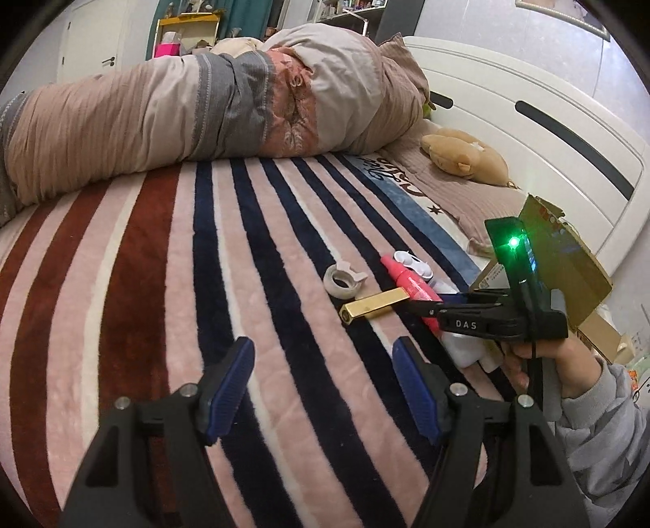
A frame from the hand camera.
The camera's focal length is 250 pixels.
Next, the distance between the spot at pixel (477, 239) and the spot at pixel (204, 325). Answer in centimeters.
Straight line: 46.1 cm.
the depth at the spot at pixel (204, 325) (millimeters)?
Approximately 206 mm.
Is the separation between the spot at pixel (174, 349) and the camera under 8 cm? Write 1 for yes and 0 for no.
0
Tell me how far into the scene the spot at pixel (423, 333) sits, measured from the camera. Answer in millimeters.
Around 258 mm.
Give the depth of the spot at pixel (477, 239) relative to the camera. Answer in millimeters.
Maybe 407 mm.
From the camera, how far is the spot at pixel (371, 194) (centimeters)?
I'd estimate 47.9 cm.
